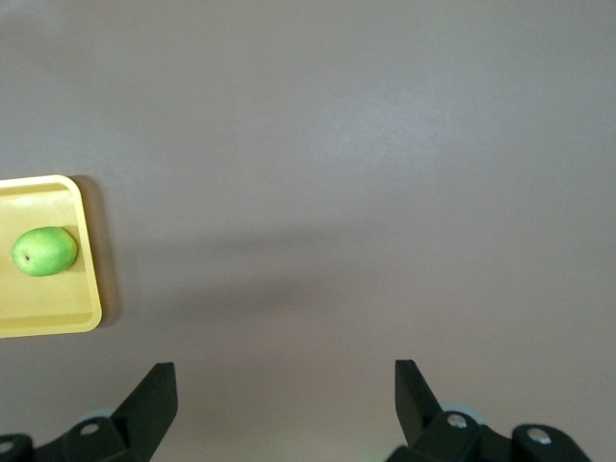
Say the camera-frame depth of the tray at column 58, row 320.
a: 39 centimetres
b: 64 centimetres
b
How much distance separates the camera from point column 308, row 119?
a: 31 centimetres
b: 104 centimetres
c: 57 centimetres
c
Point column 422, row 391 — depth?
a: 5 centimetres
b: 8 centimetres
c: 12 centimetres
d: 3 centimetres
c
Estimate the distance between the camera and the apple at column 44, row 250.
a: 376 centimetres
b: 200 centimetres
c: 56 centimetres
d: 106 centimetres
c
